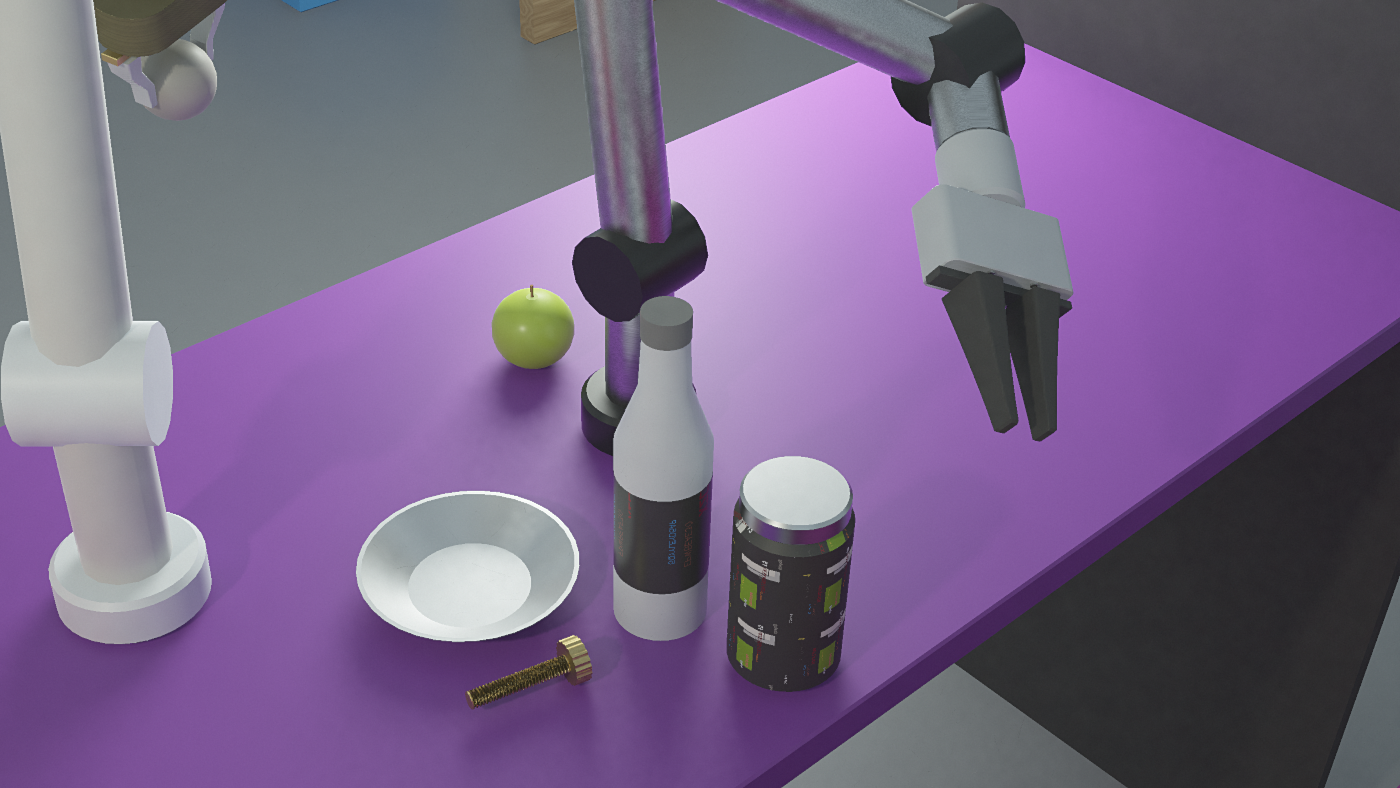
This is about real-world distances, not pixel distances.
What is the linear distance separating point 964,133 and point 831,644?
33.2cm

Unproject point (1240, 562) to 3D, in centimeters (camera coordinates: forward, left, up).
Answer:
(189.2, -56.2, -17.5)

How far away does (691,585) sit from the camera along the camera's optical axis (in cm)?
112.4

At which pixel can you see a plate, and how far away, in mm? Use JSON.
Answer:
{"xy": [467, 566], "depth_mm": 1187}

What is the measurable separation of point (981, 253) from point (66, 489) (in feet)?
1.86

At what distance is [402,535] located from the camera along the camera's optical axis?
3.911 ft

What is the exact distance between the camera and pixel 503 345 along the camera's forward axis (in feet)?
4.40

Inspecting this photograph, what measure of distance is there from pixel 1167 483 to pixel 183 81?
739 mm

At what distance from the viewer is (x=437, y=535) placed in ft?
3.95

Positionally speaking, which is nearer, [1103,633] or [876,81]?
[876,81]

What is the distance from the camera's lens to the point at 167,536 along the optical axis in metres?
1.13

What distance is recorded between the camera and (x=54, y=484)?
4.089 feet

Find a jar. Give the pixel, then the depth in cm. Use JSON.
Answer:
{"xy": [789, 573], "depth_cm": 104.5}

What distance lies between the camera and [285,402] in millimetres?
1327

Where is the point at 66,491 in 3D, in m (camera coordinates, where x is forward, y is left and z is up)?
(1.085, 0.378, -0.058)

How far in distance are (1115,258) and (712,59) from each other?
223.2 centimetres

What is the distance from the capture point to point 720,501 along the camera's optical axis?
1.25m

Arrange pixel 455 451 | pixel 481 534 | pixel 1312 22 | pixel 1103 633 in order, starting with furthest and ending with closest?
pixel 1103 633 > pixel 1312 22 > pixel 455 451 > pixel 481 534

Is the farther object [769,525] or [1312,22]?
[1312,22]
